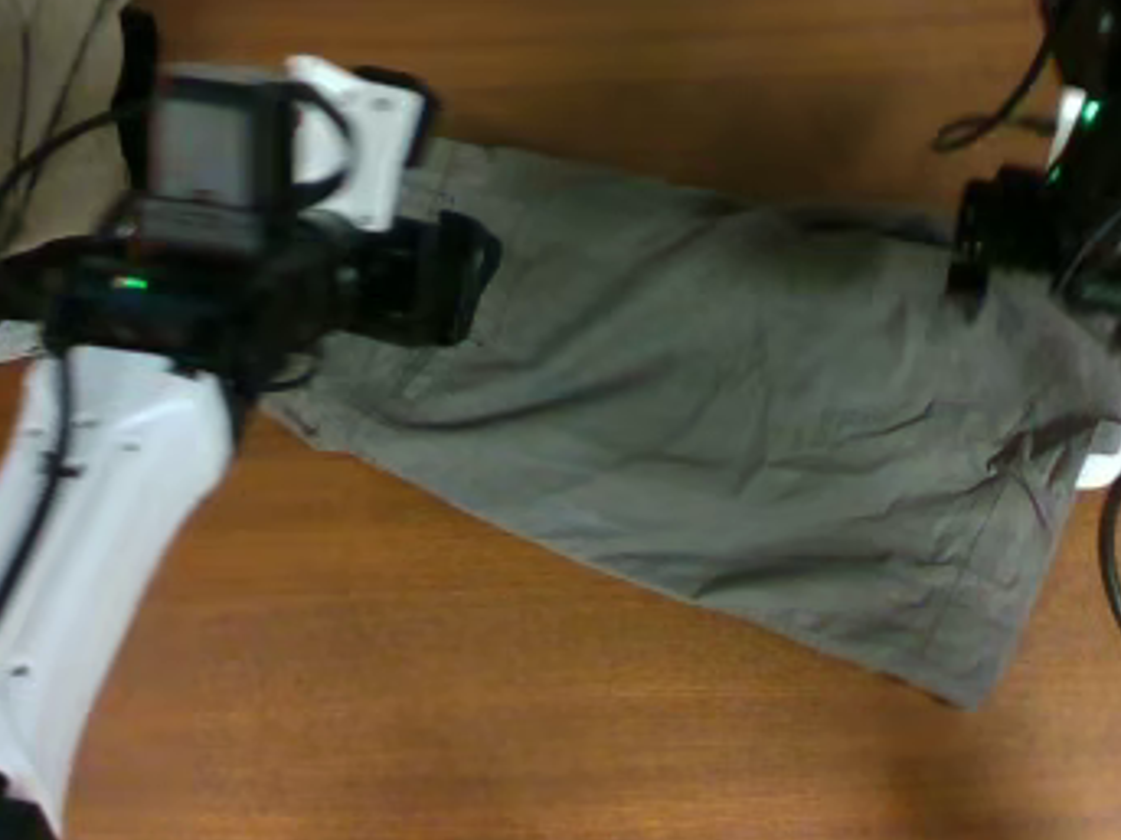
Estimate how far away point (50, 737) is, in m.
0.461
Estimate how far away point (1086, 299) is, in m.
0.769
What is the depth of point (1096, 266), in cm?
75.4
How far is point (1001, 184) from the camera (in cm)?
78.8
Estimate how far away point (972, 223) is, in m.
0.800
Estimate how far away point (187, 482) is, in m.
0.556
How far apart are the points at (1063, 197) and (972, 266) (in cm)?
7.2
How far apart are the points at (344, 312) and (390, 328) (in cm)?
3.2
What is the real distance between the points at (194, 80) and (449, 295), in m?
0.178
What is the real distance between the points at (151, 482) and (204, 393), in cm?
4.1
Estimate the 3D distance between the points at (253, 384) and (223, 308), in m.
0.037
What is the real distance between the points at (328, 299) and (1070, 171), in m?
0.365
